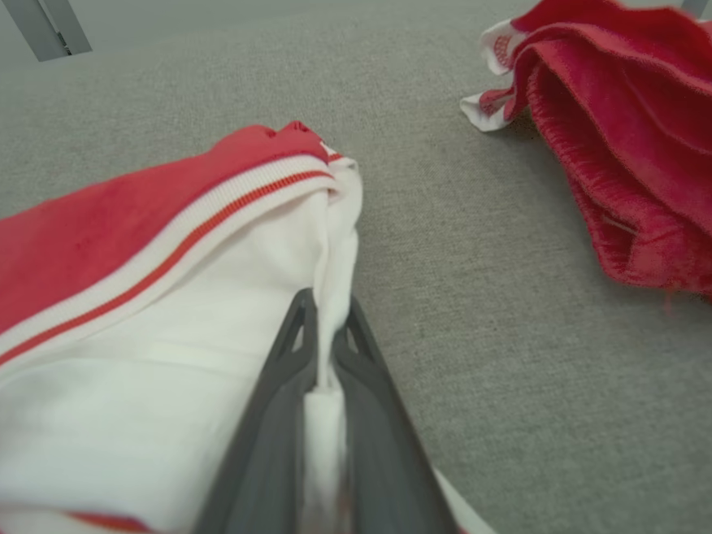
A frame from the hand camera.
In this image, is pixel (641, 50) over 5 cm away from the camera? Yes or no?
yes
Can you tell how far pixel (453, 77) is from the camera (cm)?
I'd say 21.1 cm.
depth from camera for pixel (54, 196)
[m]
Estimated at 0.154 m.
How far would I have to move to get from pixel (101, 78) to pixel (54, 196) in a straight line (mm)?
I'd say 113 mm.
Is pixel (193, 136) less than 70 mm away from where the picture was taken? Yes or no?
no
